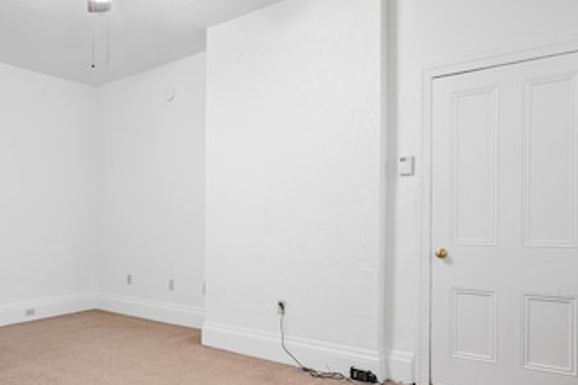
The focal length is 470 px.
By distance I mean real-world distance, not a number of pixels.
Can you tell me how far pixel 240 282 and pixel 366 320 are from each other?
42.4 inches

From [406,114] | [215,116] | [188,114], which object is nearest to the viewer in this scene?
[406,114]

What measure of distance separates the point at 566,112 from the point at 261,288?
2244 mm

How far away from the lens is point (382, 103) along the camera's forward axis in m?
3.46

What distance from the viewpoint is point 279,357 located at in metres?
3.67

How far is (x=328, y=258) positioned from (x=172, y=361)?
1437 millimetres

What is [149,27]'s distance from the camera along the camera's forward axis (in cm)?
411

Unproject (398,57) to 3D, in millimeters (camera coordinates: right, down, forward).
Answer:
(694, -911, 3589)

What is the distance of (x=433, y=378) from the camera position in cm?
331

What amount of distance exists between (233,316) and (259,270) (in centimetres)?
48

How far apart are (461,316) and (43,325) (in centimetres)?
382

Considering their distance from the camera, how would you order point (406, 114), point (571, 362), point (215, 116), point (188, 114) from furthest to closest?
point (188, 114), point (215, 116), point (406, 114), point (571, 362)

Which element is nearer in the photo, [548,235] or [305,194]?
[548,235]

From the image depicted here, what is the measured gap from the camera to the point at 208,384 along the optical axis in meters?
3.05

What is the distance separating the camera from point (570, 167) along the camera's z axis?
3.08 meters

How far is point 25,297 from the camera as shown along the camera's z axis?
4.62 metres

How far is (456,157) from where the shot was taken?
11.1 ft

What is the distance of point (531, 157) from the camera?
3181mm

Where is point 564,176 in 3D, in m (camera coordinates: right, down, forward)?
(1.49, -0.07, 3.09)

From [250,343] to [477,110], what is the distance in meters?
2.30

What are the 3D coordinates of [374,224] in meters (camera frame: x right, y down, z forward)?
(0.54, 0.23, 3.41)

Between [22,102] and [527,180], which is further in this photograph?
[22,102]
